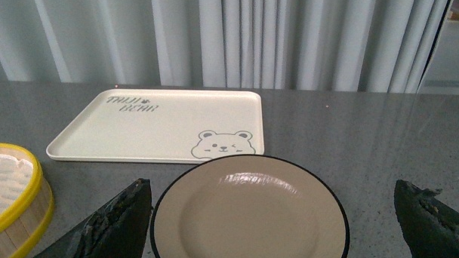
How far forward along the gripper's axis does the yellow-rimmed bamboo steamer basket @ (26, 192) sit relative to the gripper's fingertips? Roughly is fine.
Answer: 7in in the pointing direction.
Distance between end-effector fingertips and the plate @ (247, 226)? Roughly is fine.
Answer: Something like 11in.
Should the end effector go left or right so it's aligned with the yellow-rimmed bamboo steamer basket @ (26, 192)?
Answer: Left!
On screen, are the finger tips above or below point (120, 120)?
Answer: The finger tips appear below point (120, 120) in the photo.
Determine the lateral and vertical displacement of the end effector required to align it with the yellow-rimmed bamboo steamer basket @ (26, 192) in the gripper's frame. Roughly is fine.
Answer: Move the gripper 10in left and 7in down.
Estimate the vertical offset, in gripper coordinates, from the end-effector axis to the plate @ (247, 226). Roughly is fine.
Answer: Move the gripper 9in down.
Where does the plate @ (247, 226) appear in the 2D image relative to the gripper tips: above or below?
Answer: In the 2D image, the plate @ (247, 226) is below the gripper tips.
